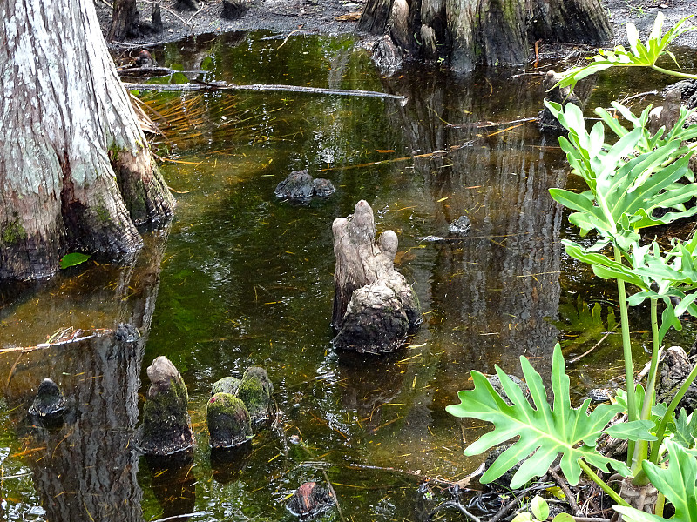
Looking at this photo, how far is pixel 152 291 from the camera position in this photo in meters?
5.55

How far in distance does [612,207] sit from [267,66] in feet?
29.6

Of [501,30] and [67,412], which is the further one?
[501,30]

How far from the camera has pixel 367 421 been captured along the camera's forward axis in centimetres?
411

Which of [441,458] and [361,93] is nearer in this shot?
[441,458]

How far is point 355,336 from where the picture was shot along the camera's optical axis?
4.63 meters

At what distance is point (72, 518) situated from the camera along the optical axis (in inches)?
140

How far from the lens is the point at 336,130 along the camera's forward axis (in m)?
8.24

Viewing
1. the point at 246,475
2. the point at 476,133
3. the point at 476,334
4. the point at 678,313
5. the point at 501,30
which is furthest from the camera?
the point at 501,30

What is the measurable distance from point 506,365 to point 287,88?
6.08 metres

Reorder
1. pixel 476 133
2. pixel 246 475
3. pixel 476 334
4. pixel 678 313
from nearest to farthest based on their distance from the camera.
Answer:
pixel 678 313
pixel 246 475
pixel 476 334
pixel 476 133

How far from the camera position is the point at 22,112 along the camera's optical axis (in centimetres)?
573

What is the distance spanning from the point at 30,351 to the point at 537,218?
3.95 meters

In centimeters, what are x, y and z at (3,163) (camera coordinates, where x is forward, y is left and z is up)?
(570, 262, 74)

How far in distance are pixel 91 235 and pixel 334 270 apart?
6.93 feet

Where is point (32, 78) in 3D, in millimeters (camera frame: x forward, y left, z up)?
(5730, 2410, 1393)

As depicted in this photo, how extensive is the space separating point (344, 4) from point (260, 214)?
841 cm

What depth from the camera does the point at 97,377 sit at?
4.62 m

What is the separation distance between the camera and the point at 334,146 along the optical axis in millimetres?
7797

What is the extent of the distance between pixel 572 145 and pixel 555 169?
479cm

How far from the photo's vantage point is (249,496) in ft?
11.9

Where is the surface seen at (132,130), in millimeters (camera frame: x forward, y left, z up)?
(6340, 1820, 1100)

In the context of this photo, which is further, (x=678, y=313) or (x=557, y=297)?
(x=557, y=297)
